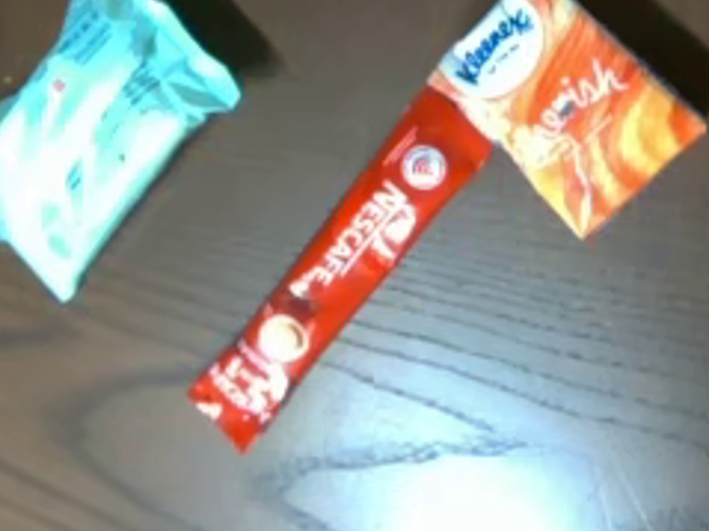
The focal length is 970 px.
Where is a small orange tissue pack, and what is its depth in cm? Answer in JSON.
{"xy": [553, 90], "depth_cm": 29.5}
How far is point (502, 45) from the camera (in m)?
0.30
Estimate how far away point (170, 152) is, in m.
0.36
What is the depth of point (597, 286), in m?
0.33
